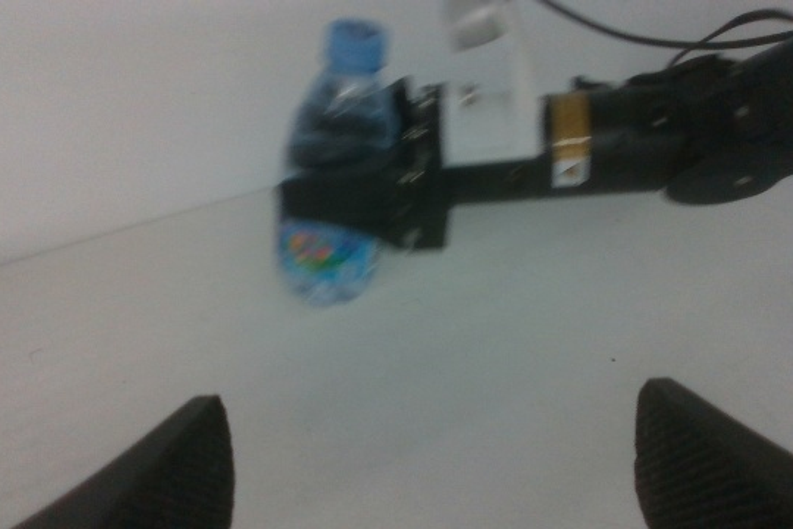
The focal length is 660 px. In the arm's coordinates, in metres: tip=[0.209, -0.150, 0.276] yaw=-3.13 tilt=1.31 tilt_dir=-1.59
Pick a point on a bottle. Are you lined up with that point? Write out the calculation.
Bottle: at (345, 131)
Spot straight below the gripper: below the picture
Offset right in the picture ≈ -0.034 m
Offset up in the picture ≈ 0.235 m
Picture right, in the arm's axes = (cos(yaw), sin(yaw)) = (cos(-3.13), sin(-3.13)) = (-1.000, -0.012)
Picture up, in the arm's axes = (-sin(yaw), cos(yaw)) = (0.012, -1.000)
Move = offset right * picture right + offset up * picture up = -0.034 * (-1.000, -0.012) + 0.235 * (0.012, -1.000) = (0.037, -0.235) m
New position = tip + move = (0.209, -0.150) + (0.037, -0.235) = (0.246, -0.385) m
Length of the move = sqrt(0.037^2 + (-0.235)^2) = 0.238 m
Lined up (within 0.02 m)? 0.238 >= 0.02, so no
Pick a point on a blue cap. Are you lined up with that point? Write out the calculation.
Blue cap: at (354, 34)
Spot straight below the gripper: below the picture
Offset right in the picture ≈ -0.031 m
Offset up in the picture ≈ 0.255 m
Picture right, in the arm's axes = (cos(yaw), sin(yaw)) = (cos(-3.13), sin(-3.13)) = (-1.000, -0.012)
Picture up, in the arm's axes = (-sin(yaw), cos(yaw)) = (0.012, -1.000)
Move = offset right * picture right + offset up * picture up = -0.031 * (-1.000, -0.012) + 0.255 * (0.012, -1.000) = (0.034, -0.255) m
New position = tip + move = (0.209, -0.150) + (0.034, -0.255) = (0.243, -0.405) m
Length of the move = sqrt(0.034^2 + (-0.255)^2) = 0.257 m
Lined up (within 0.02 m)? 0.257 >= 0.02, so no
